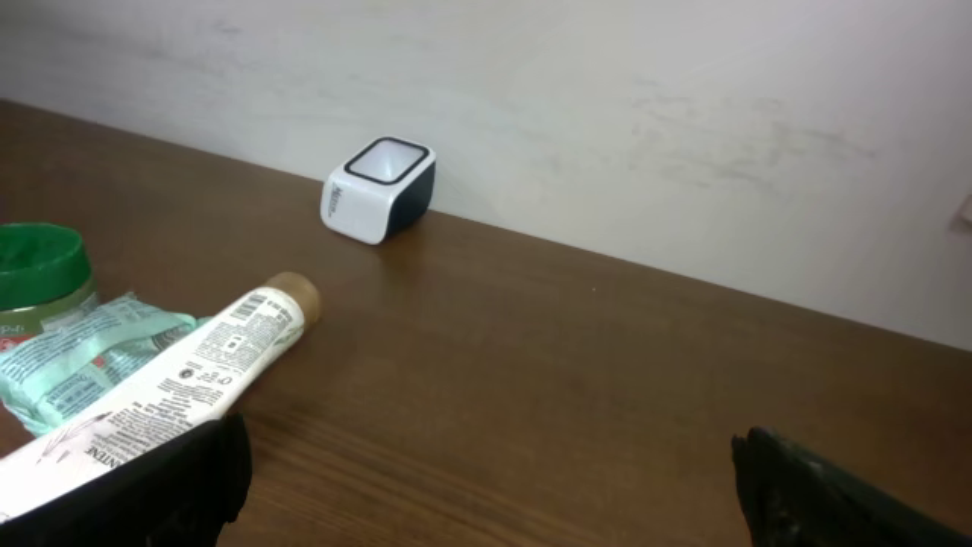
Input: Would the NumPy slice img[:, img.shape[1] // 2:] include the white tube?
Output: No
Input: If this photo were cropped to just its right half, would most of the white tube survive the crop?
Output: No
